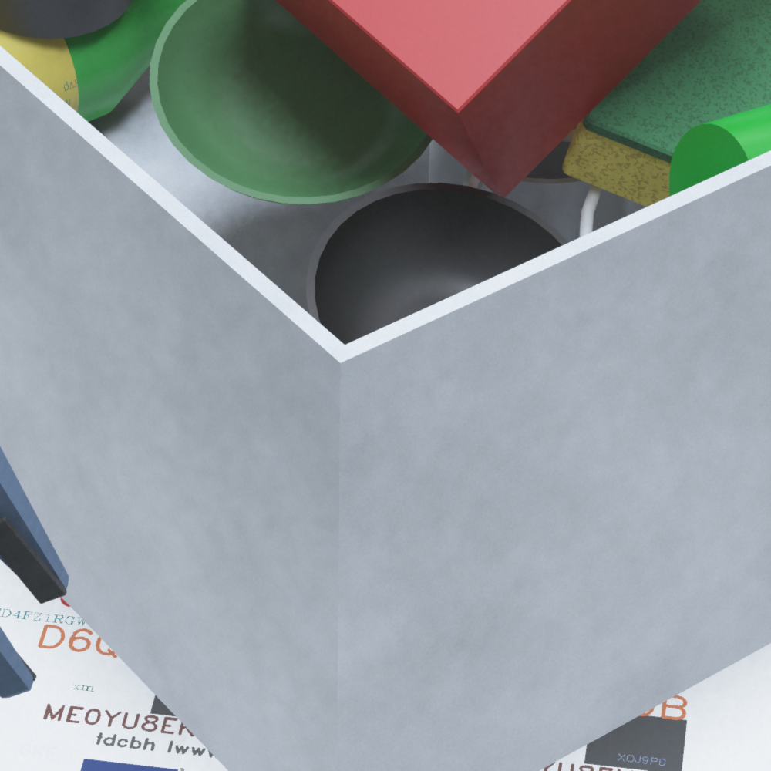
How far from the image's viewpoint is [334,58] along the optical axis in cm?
126.4

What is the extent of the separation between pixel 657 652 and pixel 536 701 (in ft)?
0.177

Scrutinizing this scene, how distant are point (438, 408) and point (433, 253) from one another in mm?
230

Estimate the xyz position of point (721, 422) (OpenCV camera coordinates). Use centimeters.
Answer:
(10.9, 1.2, 106.6)

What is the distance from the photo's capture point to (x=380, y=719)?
103.8 cm

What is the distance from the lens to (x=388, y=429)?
0.961m

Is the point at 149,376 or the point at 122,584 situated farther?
the point at 122,584

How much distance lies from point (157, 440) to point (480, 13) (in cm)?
19.7

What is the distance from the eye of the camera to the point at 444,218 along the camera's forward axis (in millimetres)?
1190

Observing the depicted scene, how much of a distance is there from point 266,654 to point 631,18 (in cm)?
27.9

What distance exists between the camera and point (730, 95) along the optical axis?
122.0cm

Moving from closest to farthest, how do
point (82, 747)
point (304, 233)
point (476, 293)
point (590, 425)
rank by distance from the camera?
point (476, 293), point (590, 425), point (82, 747), point (304, 233)

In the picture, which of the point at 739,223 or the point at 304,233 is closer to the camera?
the point at 739,223

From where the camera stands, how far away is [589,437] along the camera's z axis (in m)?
1.025

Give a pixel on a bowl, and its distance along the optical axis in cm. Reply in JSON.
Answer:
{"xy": [274, 106], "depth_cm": 125.0}

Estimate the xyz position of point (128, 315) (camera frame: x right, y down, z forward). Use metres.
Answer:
(-0.081, -0.022, 1.035)

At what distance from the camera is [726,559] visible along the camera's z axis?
111.3 centimetres

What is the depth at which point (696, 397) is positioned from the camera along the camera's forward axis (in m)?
1.050
